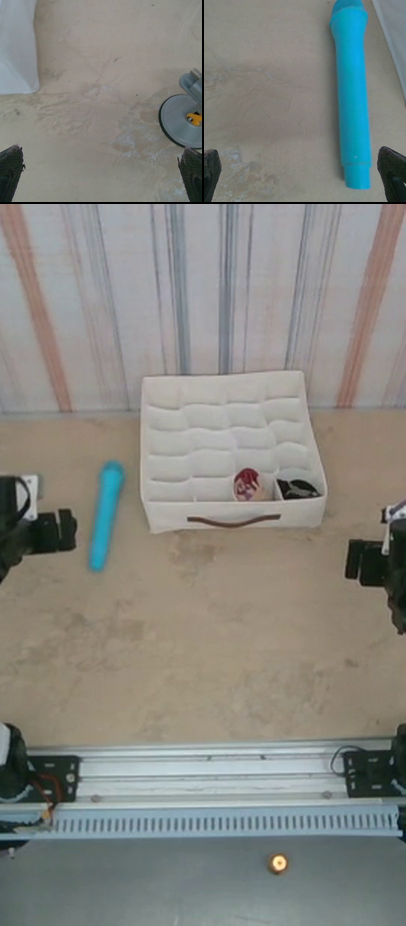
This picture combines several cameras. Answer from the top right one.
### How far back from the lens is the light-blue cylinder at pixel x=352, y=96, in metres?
roughly 0.183 metres

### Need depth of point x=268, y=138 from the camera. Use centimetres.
roughly 18.2 centimetres

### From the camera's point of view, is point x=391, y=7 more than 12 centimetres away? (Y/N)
Y

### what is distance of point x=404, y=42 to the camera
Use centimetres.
roughly 23.0 centimetres

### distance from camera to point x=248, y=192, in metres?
roughly 0.163 metres

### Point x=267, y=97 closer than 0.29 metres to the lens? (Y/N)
Y

